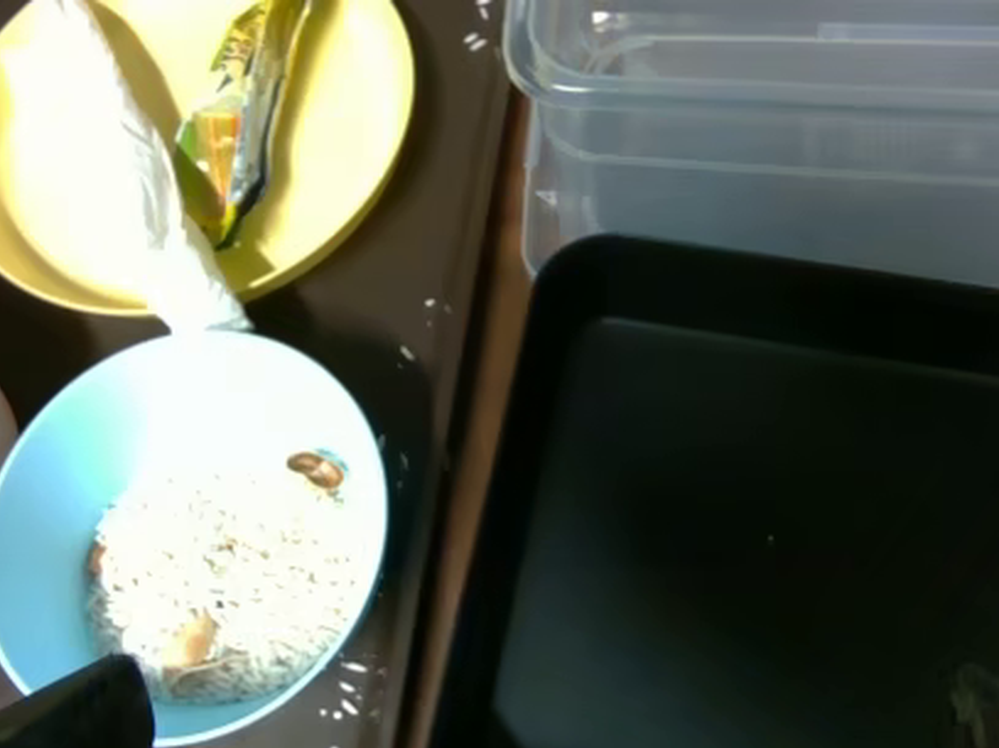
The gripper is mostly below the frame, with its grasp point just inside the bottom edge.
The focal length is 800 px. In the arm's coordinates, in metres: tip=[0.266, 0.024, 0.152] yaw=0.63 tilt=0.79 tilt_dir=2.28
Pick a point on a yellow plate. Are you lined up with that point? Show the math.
Yellow plate: at (352, 87)
Going straight down, the gripper lands at: (574, 735)
Gap right in the picture ≈ -0.085 m
Gap up in the picture ≈ 0.240 m
Picture right, in the arm's axes = (cos(yaw), sin(yaw)) = (cos(0.63), sin(0.63)) = (0.808, 0.589)
Picture up, in the arm's axes = (-sin(yaw), cos(yaw)) = (-0.589, 0.808)
Move = gap right * picture right + gap up * picture up = -0.085 * (0.808, 0.589) + 0.240 * (-0.589, 0.808) = (-0.210, 0.144) m
New position = tip + move = (0.266, 0.024) + (-0.210, 0.144) = (0.056, 0.168) m
Distance to move = sqrt((-0.210)^2 + 0.144^2) = 0.255 m
Lined up (within 0.02 m)? 0.255 >= 0.02, so no
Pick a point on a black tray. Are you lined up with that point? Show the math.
Black tray: at (865, 479)
Going straight down, the gripper lands at: (574, 735)
Gap right in the picture ≈ 0.097 m
Gap up in the picture ≈ 0.080 m
Picture right, in the arm's axes = (cos(yaw), sin(yaw)) = (cos(0.63), sin(0.63)) = (0.808, 0.589)
Picture up, in the arm's axes = (-sin(yaw), cos(yaw)) = (-0.589, 0.808)
Move = gap right * picture right + gap up * picture up = 0.097 * (0.808, 0.589) + 0.080 * (-0.589, 0.808) = (0.031, 0.122) m
New position = tip + move = (0.266, 0.024) + (0.031, 0.122) = (0.297, 0.146) m
Distance to move = sqrt(0.031^2 + 0.122^2) = 0.126 m
Lined up (within 0.02 m)? 0.126 >= 0.02, so no
